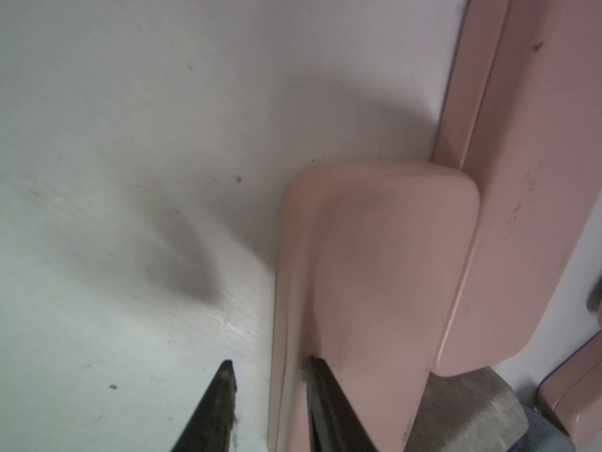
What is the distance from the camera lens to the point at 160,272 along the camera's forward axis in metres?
0.097

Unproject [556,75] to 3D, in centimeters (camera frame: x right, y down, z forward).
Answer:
(8.5, -4.7, 9.9)

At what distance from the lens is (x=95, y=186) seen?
8.0cm

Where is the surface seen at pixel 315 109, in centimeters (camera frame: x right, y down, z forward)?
(0.5, -3.9, 9.7)

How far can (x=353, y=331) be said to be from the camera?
0.328 feet

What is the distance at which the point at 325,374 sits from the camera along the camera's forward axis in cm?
8.7

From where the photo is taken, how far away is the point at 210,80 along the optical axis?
8.2 centimetres

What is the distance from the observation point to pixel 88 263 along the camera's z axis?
0.285 feet

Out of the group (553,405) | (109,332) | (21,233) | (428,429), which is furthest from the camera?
(553,405)

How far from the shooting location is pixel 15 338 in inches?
3.40

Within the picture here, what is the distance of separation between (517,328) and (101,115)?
20.4 cm

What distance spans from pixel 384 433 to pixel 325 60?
153mm

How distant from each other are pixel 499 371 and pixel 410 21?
248 millimetres

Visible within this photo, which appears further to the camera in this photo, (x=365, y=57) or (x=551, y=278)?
(x=551, y=278)

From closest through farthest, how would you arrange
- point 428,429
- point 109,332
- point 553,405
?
1. point 109,332
2. point 428,429
3. point 553,405

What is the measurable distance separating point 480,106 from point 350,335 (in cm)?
9.0

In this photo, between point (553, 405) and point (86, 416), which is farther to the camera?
point (553, 405)

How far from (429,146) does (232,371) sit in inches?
4.49

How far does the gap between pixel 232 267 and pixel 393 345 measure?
0.070 m

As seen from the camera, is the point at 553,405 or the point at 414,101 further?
the point at 553,405

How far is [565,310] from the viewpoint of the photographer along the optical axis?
0.233 metres

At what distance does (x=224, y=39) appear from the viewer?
8.0 centimetres

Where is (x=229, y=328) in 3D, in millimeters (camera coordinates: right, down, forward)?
(-32, 42, 117)
